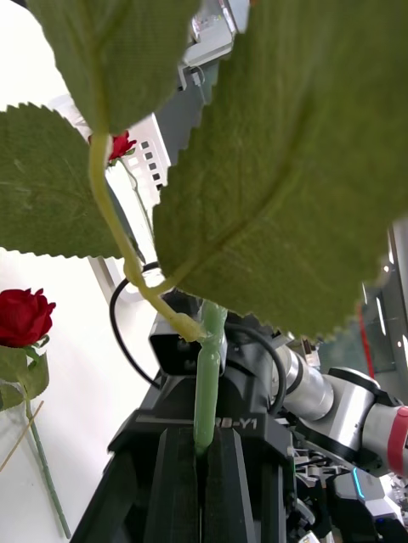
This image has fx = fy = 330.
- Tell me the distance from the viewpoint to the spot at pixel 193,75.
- About 504.3 centimetres from the camera.
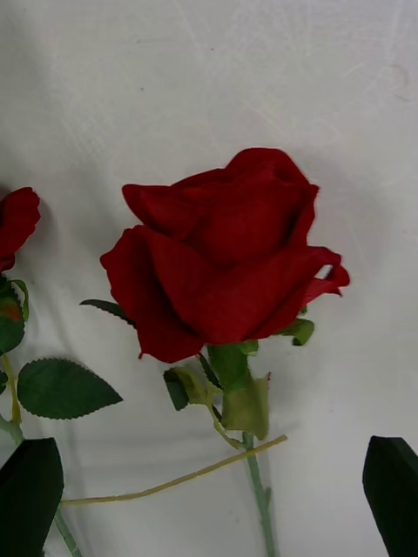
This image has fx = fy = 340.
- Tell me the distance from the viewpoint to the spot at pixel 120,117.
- About 14.6 centimetres from the camera.
